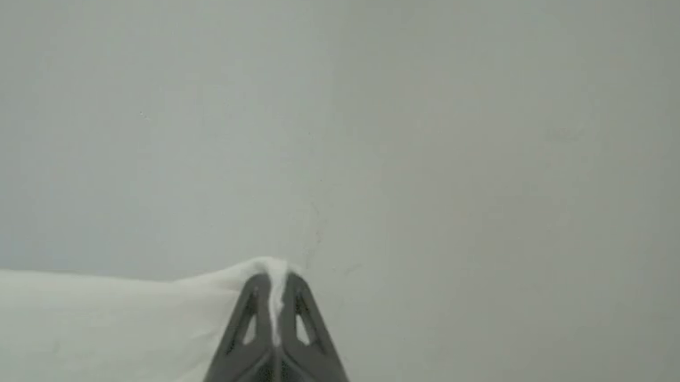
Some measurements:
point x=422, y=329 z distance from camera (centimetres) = 30.5
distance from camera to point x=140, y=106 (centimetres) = 26.3
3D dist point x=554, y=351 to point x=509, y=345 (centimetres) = 3.7
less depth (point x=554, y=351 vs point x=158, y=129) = point x=158, y=129
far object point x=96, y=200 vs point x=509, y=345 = point x=509, y=345
